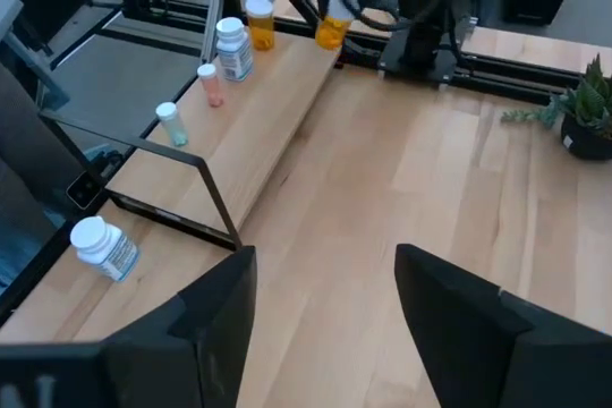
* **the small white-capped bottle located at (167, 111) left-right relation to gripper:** left
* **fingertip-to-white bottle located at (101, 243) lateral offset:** 23.1 centimetres to the left
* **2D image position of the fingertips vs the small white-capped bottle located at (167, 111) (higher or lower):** lower
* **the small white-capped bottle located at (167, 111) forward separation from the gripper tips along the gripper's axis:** 39.0 centimetres
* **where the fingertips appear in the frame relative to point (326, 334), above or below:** above
